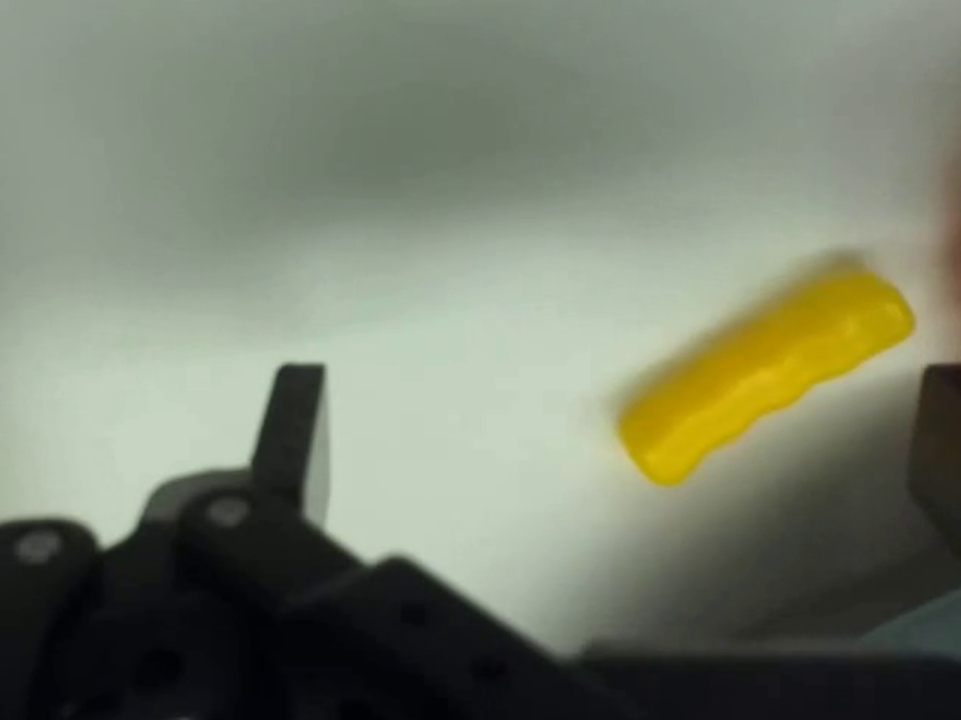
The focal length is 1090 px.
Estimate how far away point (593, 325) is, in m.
0.191
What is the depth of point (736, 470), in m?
0.204
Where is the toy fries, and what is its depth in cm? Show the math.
Location: (765, 375)
Endpoints: (631, 452), (893, 287)
Size in the image = √((893 − 631)² + (452 − 287)²) = 310 px
Physical size ≈ 5.3 cm
Depth = focal length × physical size ÷ size in the image = 1090 × 5.3 ÷ 310 = 18.6 cm
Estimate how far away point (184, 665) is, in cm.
11.6
